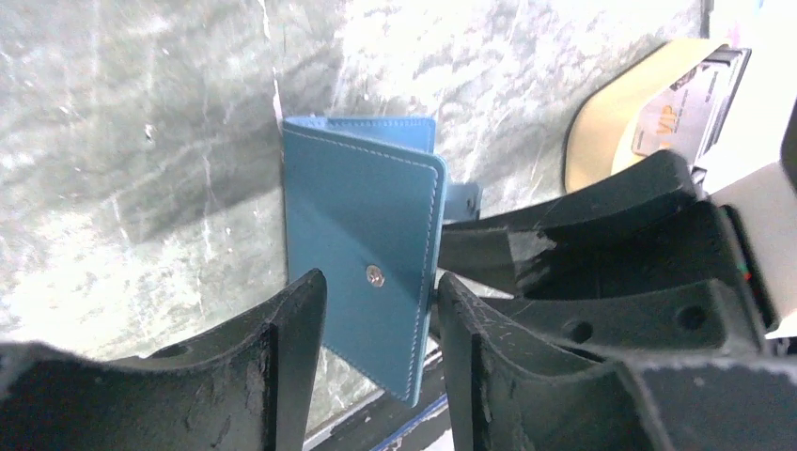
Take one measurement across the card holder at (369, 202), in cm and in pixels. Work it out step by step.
Physical size ≈ 12.1 cm
Edges: (382, 118), (382, 387)
Size in pixels = 387 - 118 = 269 px
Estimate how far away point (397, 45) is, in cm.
18.9
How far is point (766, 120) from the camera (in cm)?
54.5
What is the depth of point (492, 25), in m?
0.22
